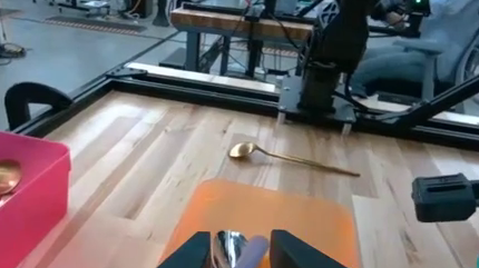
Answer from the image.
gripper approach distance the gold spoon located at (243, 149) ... 39 cm.
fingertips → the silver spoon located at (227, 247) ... 20 cm.
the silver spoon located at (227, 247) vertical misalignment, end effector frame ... 10 cm down.
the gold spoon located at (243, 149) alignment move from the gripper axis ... 3 cm right, 7 cm down.
